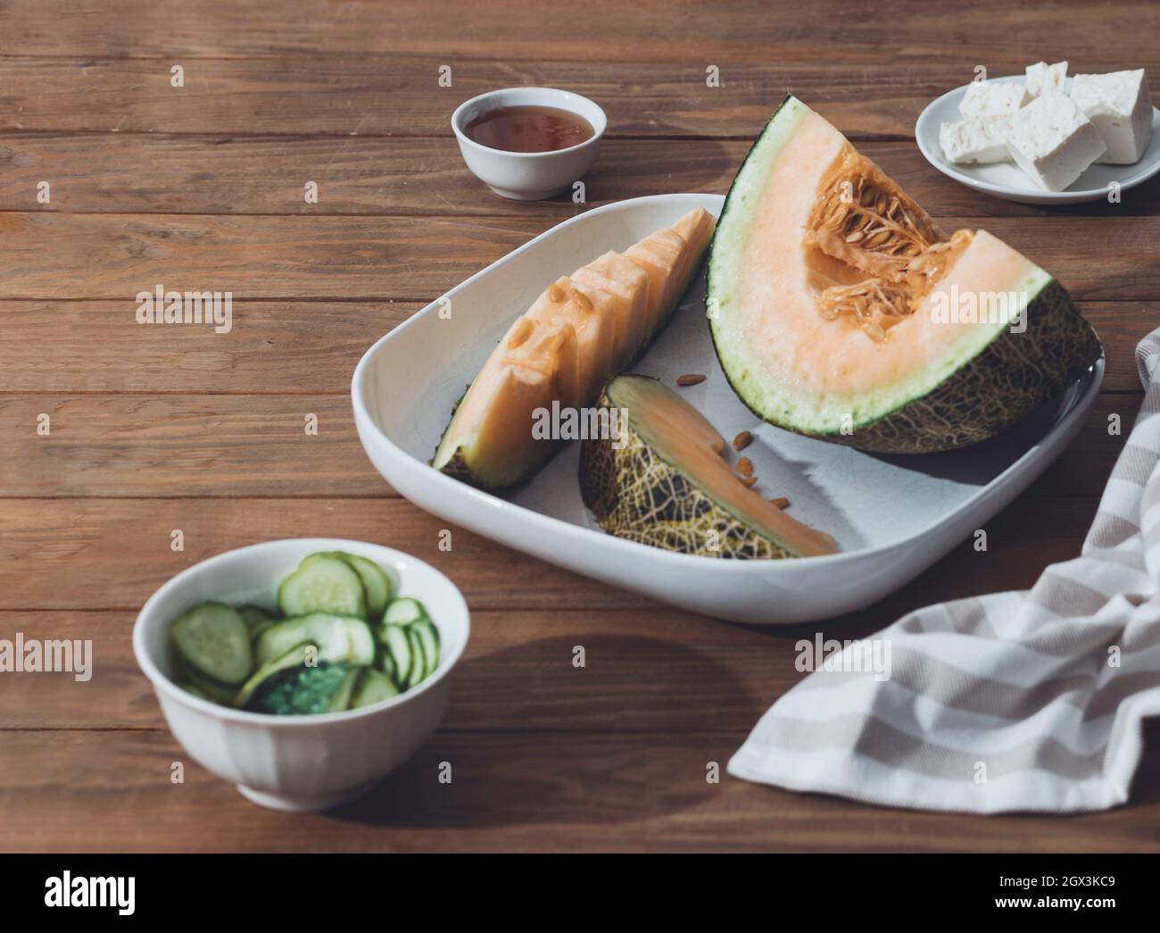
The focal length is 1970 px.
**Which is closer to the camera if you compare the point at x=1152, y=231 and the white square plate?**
The white square plate.

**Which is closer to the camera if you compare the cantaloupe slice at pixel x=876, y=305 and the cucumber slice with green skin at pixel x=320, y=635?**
The cucumber slice with green skin.

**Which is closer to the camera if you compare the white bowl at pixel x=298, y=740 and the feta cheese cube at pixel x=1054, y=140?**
The white bowl.

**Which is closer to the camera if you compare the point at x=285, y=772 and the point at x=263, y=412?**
The point at x=285, y=772.

